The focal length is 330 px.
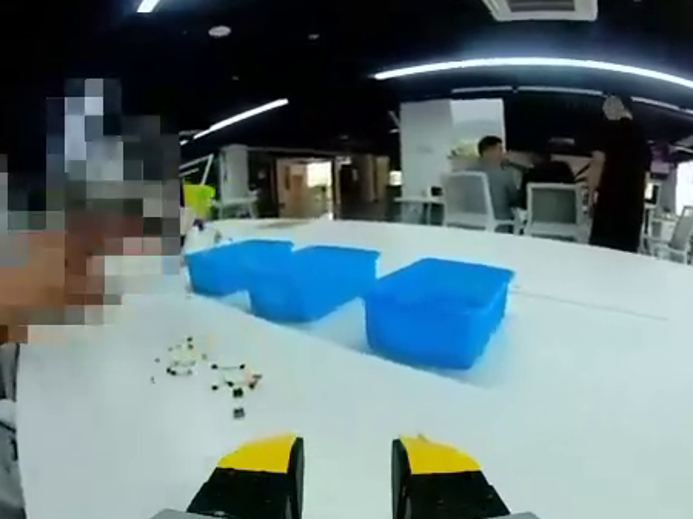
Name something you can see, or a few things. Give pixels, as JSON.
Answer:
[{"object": "wide white table", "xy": [647, 376]}]

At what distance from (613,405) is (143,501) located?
329mm

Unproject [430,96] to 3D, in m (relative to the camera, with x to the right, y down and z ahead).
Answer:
(1.307, -2.603, 4.558)

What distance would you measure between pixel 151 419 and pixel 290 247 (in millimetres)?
417

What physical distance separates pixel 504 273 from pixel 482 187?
1992 millimetres

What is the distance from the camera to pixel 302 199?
4626 mm

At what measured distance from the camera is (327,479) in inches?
5.85

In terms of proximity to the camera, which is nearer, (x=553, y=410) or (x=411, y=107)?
(x=553, y=410)

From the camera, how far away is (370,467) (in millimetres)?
157

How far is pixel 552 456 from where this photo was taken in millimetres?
141

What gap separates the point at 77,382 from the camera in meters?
0.220

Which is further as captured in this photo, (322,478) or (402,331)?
(402,331)

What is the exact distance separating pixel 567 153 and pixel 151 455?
5176mm

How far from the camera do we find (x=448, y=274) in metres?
0.402

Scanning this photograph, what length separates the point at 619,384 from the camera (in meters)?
0.191

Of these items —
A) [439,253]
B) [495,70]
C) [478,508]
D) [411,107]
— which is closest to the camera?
[478,508]

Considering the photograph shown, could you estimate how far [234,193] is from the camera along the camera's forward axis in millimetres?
4622

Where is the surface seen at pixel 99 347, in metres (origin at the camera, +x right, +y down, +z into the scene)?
(-0.296, 0.097, 0.294)
